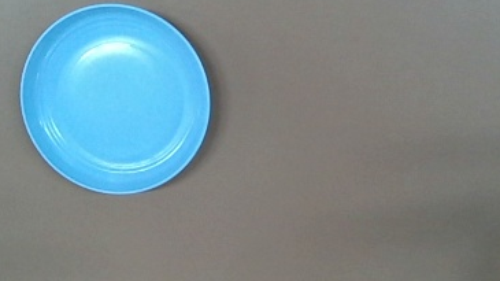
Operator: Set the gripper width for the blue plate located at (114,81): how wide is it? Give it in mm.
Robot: ~198 mm
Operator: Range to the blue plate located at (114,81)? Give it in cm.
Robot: ~56.7 cm
